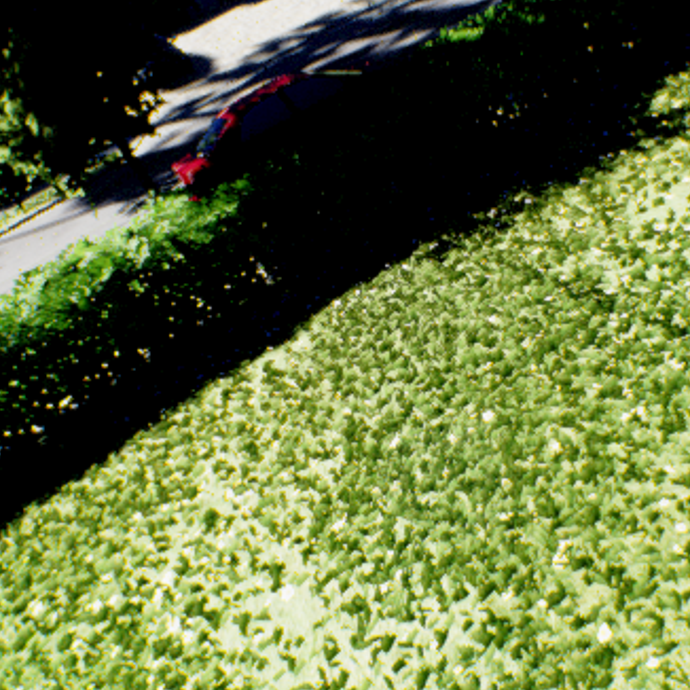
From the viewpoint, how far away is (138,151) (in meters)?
20.4

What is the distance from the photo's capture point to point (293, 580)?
183 inches

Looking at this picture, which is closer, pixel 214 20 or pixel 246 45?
pixel 246 45

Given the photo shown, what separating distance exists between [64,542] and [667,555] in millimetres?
5320

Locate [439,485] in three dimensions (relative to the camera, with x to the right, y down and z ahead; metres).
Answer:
(0.65, 0.93, 4.56)

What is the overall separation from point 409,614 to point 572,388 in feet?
6.11

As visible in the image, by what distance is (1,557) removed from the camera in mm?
7040

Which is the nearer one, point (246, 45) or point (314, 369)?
point (314, 369)

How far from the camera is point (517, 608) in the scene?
3565 mm

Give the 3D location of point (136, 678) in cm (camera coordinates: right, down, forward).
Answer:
(-130, 211, 462)

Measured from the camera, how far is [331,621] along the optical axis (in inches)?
167

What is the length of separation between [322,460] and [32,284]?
4.83m

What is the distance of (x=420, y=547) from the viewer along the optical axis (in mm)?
4253

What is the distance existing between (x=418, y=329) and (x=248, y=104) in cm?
677

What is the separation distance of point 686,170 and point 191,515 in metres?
5.71

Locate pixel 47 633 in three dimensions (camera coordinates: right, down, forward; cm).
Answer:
(-223, 219, 558)

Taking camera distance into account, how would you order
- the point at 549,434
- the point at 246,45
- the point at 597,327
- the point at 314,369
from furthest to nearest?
the point at 246,45 > the point at 314,369 > the point at 597,327 > the point at 549,434

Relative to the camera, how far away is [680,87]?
8219 millimetres

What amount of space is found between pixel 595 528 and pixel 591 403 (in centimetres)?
106

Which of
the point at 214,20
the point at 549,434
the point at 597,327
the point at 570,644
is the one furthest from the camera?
the point at 214,20

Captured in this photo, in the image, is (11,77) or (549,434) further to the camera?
(11,77)

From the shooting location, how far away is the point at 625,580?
332 cm

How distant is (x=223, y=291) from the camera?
8.29 m
